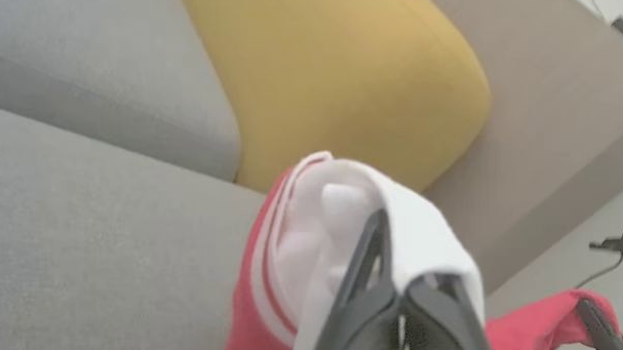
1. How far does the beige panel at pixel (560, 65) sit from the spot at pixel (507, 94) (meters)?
0.111 meters.
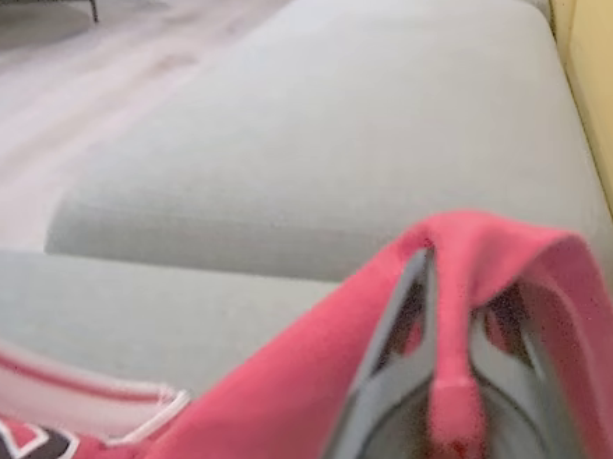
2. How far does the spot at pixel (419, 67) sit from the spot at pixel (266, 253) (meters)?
0.431 meters.
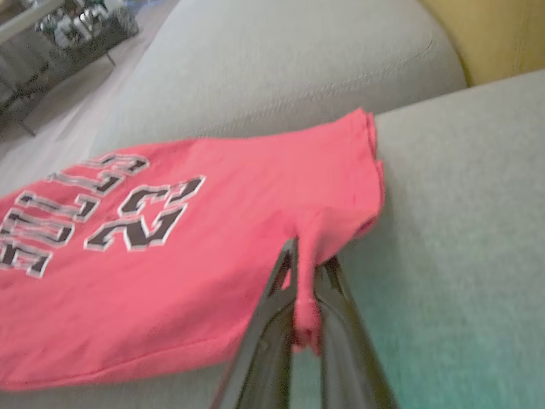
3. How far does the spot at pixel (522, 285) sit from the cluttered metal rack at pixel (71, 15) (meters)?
3.113 meters.
